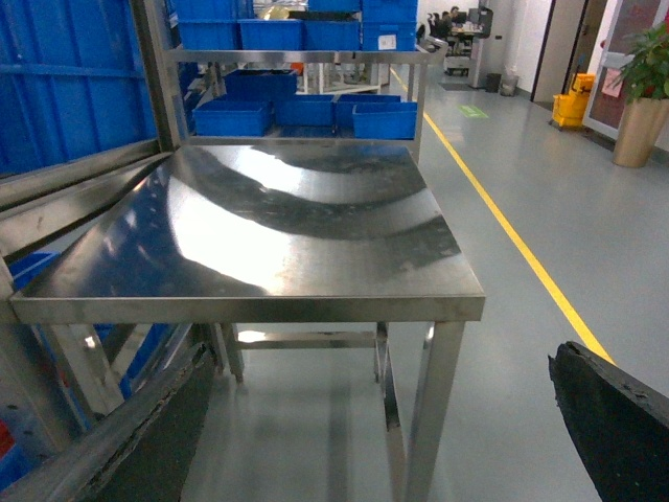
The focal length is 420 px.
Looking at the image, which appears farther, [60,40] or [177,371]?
[60,40]

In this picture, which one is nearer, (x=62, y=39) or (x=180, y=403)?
(x=180, y=403)

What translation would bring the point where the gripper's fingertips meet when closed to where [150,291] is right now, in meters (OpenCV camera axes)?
(-0.232, 0.015, 0.386)

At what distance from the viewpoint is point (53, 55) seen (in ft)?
2.28

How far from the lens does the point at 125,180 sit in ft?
2.52

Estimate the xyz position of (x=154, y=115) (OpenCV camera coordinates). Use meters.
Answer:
(-0.426, -0.324, 0.949)

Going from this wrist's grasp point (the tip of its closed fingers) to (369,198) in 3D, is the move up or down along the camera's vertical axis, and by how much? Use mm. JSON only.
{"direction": "up", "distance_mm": 129}

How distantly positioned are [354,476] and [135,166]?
0.92 m

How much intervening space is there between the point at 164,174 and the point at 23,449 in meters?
0.52

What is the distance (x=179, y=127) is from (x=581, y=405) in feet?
3.49

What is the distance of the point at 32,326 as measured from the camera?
0.51 m

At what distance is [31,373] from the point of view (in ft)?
1.67

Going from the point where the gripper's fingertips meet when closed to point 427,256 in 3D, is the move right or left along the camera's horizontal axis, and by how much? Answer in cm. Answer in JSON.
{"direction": "right", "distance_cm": 10.3}

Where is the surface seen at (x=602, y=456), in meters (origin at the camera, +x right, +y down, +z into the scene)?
(0.051, 0.039, 0.083)

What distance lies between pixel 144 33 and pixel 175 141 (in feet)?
0.74

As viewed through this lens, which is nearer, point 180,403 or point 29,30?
point 180,403

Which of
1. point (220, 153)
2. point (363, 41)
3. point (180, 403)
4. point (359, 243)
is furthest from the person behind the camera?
point (363, 41)

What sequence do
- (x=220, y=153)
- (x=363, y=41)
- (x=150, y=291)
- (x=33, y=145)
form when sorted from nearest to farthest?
(x=150, y=291), (x=33, y=145), (x=220, y=153), (x=363, y=41)

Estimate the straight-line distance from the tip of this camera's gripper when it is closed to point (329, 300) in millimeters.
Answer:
379

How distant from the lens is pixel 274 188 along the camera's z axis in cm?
78.3

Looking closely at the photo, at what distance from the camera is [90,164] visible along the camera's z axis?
2.387 ft

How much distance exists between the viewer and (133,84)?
0.93m

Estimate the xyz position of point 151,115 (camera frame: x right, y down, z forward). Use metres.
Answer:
(-0.462, -0.345, 1.013)

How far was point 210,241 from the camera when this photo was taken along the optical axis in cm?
60.0

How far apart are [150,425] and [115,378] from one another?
2.064 feet

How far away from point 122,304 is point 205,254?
12.5 centimetres

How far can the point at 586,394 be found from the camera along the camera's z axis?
8.6cm
